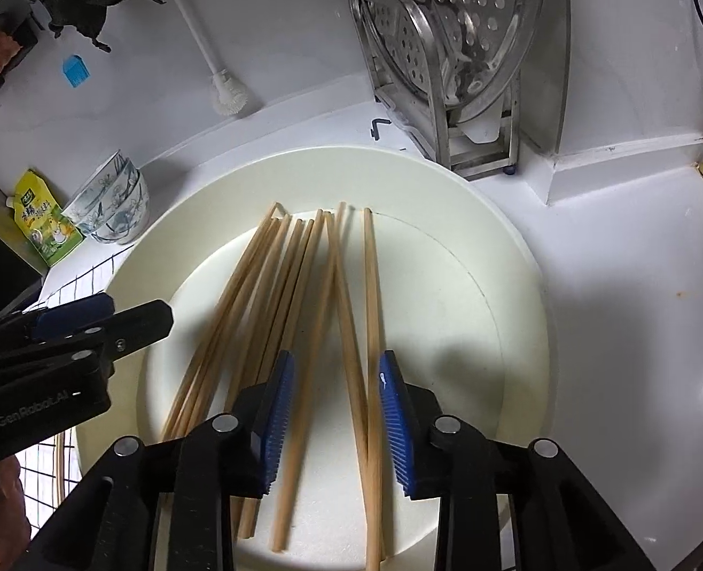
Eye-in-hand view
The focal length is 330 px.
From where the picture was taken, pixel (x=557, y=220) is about 23.0 cm away.
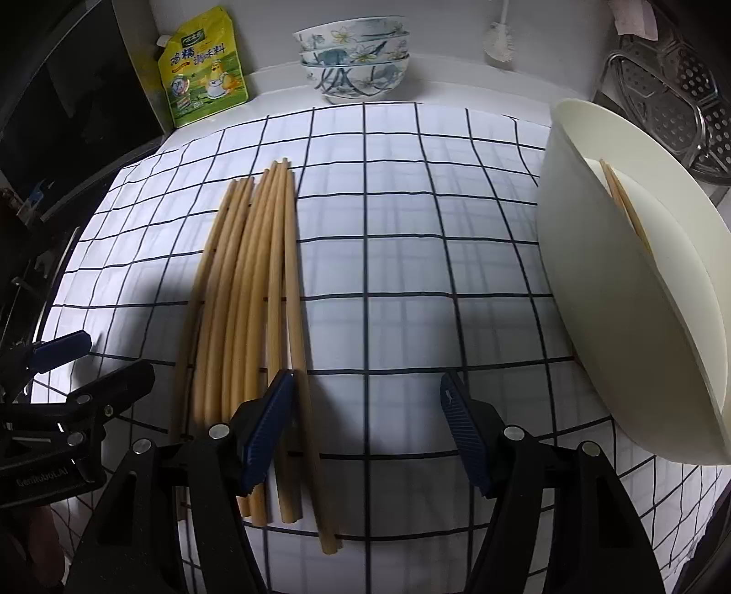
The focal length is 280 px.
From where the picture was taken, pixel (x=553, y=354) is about 12.4 cm away.
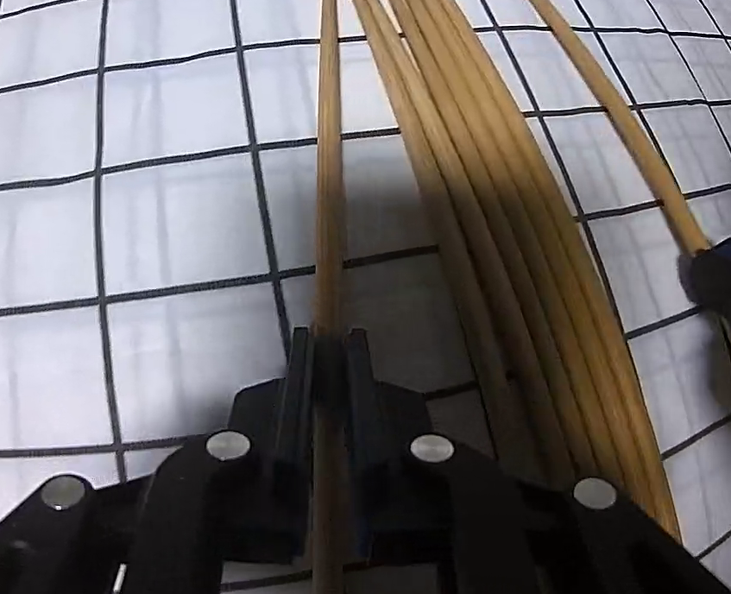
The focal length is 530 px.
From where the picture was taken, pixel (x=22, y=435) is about 11.3 cm away.
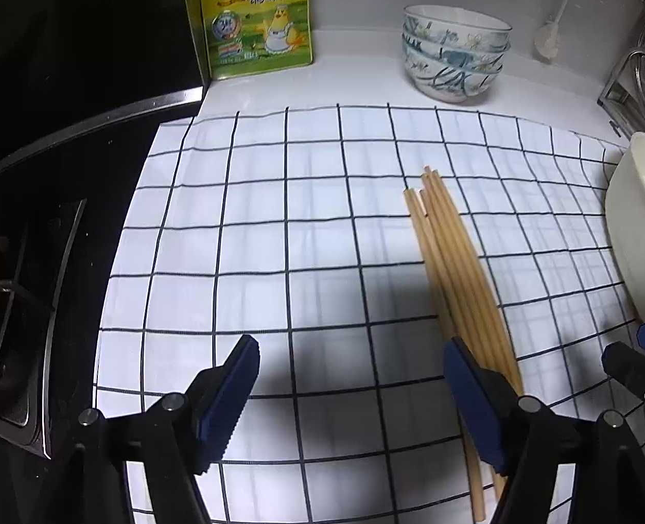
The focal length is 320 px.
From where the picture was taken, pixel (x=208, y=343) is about 17.7 cm away.
